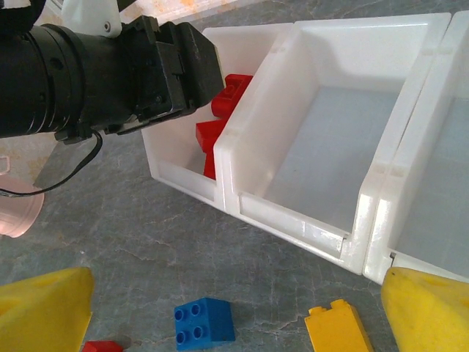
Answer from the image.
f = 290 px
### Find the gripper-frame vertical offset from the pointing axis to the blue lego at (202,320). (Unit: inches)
4.9 in down

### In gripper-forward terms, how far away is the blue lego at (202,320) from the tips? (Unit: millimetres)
78 mm

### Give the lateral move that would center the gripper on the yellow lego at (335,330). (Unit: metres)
0.062 m right

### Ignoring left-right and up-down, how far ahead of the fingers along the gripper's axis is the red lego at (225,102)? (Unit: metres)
0.278 m

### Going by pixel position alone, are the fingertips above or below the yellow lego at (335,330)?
above

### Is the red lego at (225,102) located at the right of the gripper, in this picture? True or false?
false

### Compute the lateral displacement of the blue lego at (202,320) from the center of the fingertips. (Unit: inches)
1.1 in left

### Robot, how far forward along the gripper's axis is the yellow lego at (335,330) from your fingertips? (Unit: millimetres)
51 mm

